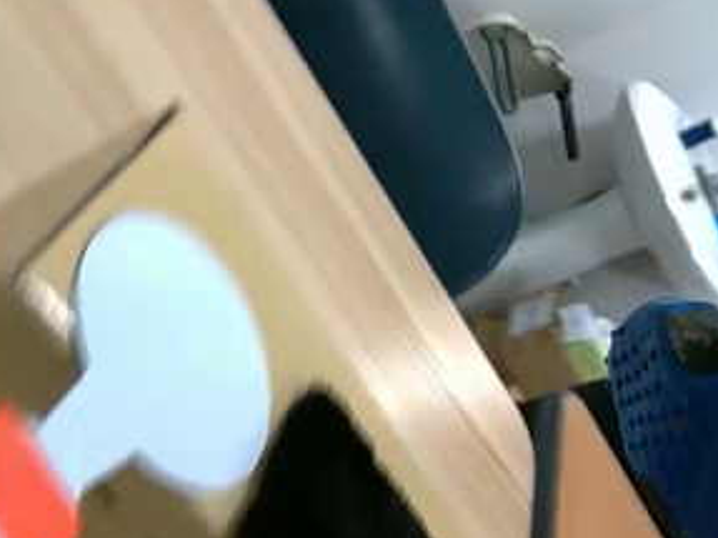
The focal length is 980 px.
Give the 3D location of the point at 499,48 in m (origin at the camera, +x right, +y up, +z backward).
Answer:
(0.298, 0.471, -2.141)

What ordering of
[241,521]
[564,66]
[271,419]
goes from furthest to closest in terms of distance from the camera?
1. [564,66]
2. [271,419]
3. [241,521]

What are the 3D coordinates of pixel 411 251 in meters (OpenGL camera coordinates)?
(0.035, 0.012, -0.676)

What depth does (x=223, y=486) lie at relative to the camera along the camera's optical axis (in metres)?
0.234

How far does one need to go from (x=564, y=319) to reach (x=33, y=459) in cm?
210.7

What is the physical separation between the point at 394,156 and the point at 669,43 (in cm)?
207.5

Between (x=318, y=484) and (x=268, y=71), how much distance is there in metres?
0.379

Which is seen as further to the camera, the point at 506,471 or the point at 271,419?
the point at 506,471

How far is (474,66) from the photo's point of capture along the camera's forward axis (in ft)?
2.394

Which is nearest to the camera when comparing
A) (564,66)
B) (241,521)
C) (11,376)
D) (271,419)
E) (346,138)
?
(11,376)

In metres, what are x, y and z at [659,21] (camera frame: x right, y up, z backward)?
(0.761, 0.630, -2.557)

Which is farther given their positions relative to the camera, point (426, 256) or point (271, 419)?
point (426, 256)

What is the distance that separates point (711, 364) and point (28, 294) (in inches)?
5.81

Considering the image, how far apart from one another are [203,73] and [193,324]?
302 mm

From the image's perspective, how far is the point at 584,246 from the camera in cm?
246.0

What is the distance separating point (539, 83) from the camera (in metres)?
2.498

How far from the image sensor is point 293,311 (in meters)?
0.294

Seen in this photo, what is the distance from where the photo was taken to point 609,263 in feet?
8.284

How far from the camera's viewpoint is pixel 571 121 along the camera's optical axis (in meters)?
2.490

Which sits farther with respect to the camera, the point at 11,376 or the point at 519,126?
the point at 519,126

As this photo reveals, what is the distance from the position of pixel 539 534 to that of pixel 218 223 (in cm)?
49.4

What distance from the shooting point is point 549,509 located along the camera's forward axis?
720 mm

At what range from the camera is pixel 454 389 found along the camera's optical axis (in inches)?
25.62
